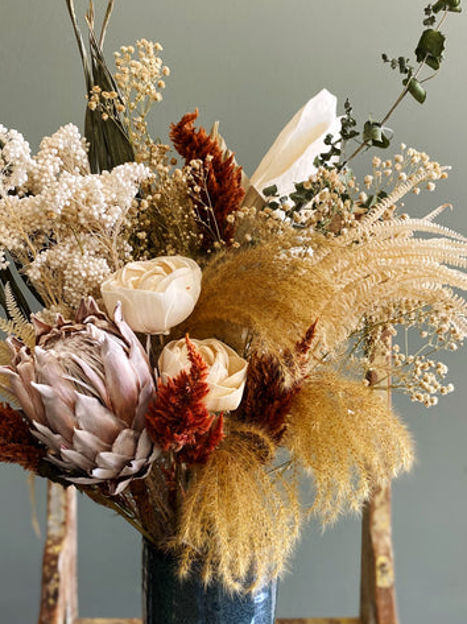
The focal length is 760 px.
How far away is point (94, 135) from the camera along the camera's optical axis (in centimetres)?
71

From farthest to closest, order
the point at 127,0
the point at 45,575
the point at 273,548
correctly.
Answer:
1. the point at 127,0
2. the point at 45,575
3. the point at 273,548

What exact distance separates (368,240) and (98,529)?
87cm

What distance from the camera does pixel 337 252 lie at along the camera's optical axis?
0.58 m

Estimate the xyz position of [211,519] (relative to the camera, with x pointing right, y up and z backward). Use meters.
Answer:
(-0.02, -0.16, -0.57)

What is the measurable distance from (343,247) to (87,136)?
28 centimetres

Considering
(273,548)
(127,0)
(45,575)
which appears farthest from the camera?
(127,0)

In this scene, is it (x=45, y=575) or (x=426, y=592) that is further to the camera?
(x=426, y=592)

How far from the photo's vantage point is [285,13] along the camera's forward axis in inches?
45.3

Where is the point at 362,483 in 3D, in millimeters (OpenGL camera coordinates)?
(100, -134, -588)

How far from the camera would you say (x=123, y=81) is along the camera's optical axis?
0.64m

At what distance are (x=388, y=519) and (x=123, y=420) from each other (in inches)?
20.3

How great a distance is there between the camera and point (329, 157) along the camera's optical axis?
602mm

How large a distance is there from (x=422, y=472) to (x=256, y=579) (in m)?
0.70

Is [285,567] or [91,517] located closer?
[285,567]

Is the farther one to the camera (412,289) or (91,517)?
(91,517)

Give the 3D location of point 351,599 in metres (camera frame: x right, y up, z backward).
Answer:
(0.20, -0.50, -1.29)

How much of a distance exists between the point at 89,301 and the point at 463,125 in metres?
0.83

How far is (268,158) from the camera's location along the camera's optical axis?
0.66 metres

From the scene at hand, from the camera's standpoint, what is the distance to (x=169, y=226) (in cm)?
65

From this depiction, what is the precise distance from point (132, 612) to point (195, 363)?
0.95 m

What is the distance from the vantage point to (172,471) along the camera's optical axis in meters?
0.61

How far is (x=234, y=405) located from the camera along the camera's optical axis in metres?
0.54
